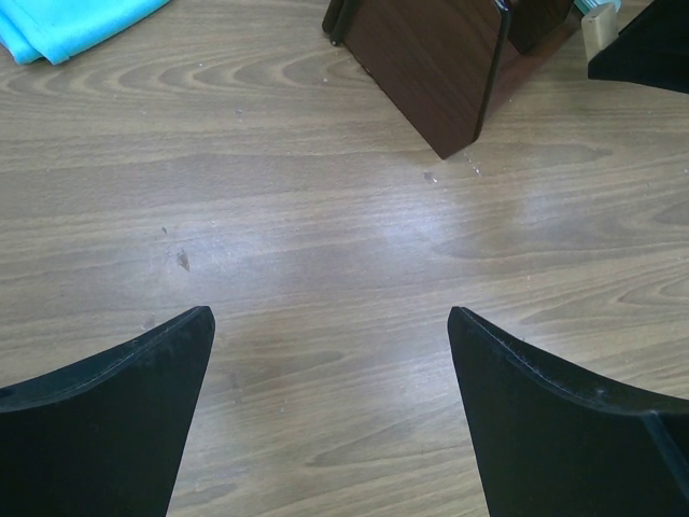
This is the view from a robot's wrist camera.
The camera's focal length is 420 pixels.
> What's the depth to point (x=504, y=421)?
10.0 cm.
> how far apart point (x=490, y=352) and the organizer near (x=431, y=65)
21.5 cm.
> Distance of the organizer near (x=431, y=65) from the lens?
26.4 cm.
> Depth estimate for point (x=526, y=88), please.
35.7 cm.
